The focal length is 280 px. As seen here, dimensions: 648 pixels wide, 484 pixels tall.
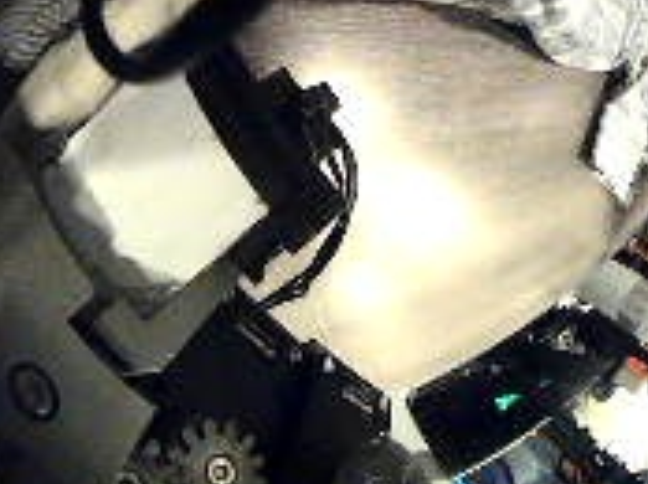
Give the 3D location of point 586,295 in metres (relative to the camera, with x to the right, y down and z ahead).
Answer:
(0.452, 0.128, 0.369)

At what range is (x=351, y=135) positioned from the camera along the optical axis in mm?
132

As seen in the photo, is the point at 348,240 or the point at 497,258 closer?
the point at 348,240

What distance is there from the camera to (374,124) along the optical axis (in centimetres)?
13.1

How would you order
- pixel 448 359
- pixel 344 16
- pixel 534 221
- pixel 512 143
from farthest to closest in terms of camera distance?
1. pixel 448 359
2. pixel 534 221
3. pixel 512 143
4. pixel 344 16

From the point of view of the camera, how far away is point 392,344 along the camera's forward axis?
8.72 inches

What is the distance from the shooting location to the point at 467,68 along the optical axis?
0.121m

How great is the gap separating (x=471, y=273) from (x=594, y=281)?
14.73 inches

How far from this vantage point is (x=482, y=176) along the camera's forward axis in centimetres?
15.9

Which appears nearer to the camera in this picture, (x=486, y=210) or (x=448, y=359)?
(x=486, y=210)

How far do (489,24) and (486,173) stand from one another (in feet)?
0.311

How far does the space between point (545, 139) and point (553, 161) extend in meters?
0.024

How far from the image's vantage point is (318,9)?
99 mm

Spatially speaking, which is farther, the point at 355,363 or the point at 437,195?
the point at 355,363

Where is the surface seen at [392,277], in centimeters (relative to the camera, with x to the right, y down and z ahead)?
(4.4, 2.4, 18.4)

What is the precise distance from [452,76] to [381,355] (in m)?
0.211

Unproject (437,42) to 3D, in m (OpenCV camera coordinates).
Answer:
(0.055, -0.101, 0.112)

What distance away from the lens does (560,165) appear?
16.9cm

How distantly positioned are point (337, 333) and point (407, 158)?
0.419ft

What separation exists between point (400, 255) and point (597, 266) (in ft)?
1.075

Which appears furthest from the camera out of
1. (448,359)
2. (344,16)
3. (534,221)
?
(448,359)

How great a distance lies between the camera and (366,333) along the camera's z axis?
0.207 metres

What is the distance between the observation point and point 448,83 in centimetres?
12.5
